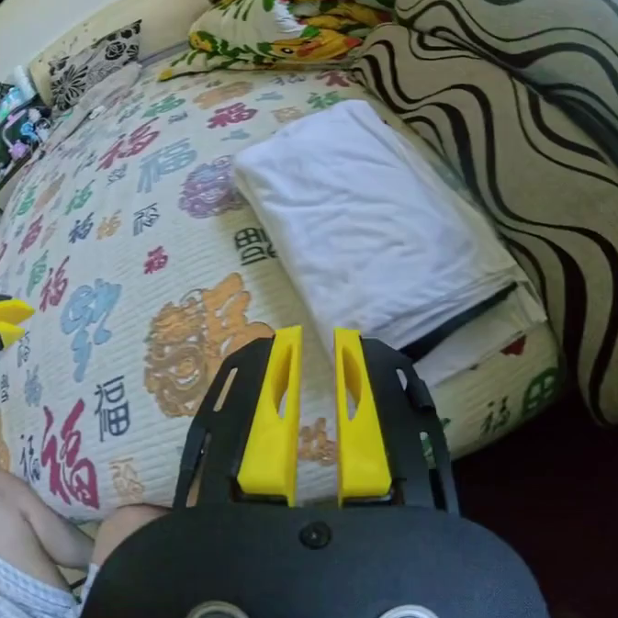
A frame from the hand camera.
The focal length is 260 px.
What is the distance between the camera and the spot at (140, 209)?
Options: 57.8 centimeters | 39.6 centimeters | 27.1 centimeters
39.6 centimeters

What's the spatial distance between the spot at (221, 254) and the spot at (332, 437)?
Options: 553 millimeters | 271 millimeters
271 millimeters

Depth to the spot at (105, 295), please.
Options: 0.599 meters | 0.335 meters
0.335 meters

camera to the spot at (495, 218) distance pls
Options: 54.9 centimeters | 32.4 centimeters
32.4 centimeters

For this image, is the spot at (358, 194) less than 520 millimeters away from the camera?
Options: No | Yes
Yes

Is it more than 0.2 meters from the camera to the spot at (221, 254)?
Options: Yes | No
Yes

